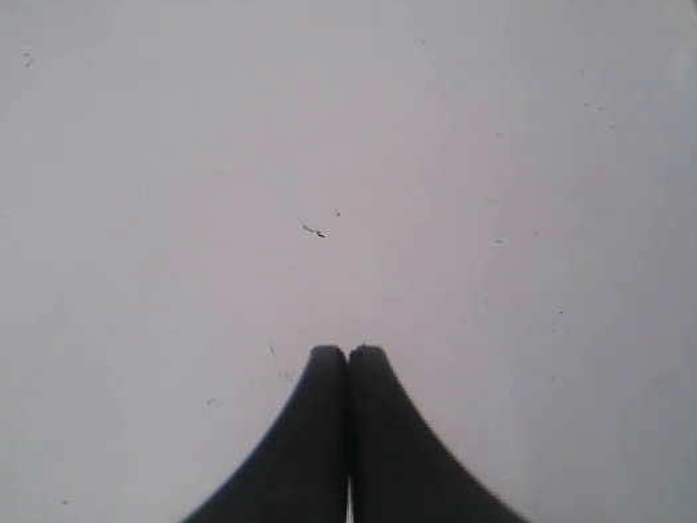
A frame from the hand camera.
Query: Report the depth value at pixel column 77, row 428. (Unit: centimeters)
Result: 29.7 centimeters from the camera.
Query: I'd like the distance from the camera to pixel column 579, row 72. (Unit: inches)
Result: Estimated at 15.5 inches.
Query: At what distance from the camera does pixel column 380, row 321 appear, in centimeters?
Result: Looks like 31.2 centimeters.
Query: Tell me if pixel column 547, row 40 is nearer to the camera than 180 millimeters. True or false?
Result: False.
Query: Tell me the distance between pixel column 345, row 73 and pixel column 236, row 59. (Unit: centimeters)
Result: I get 7.7 centimeters.
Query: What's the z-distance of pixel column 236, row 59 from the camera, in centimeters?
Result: 43.1 centimeters, roughly.
